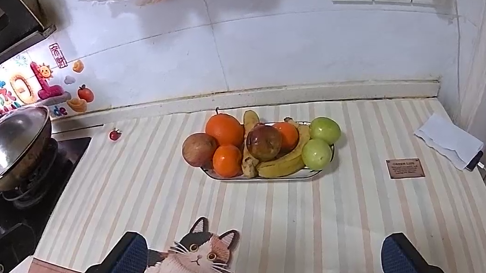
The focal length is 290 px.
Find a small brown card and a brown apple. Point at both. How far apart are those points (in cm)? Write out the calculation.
Small brown card: pixel (404, 169), depth ≈ 51.9 cm
Brown apple: pixel (198, 149), depth ≈ 52.6 cm
Difference in the image plane ≈ 40.2 cm
Depth difference = 52.6 - 51.9 = 0.7 cm
Distance = √(difference in the image plane² + depth difference²) = √(40.2² + 0.7²) = 40.2 cm
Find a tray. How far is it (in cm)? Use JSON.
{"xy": [265, 178], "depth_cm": 53.3}
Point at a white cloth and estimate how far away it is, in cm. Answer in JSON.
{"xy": [449, 140], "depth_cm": 52.5}
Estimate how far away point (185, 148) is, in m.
0.534
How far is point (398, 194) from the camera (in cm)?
48.3
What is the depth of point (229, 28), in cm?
59.2
